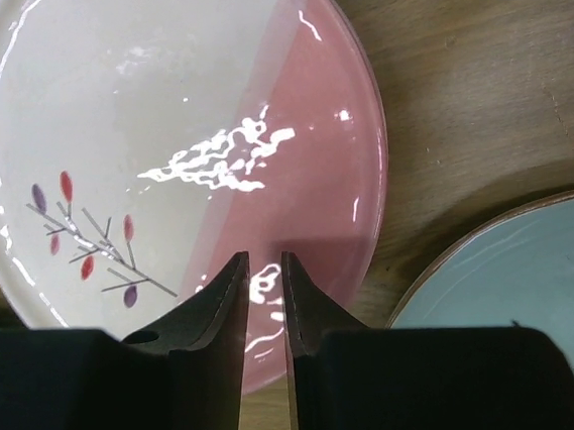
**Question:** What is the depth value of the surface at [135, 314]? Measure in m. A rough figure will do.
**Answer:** Looks like 0.19 meters.

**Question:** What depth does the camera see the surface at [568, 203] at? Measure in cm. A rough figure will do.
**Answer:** That's 14 centimeters.

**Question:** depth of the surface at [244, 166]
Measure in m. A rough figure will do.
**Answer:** 0.17 meters.

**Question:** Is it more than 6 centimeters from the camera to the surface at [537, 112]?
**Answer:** yes

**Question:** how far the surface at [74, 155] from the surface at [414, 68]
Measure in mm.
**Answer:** The distance is about 159 millimeters.

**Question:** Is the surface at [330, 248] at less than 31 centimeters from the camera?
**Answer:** yes

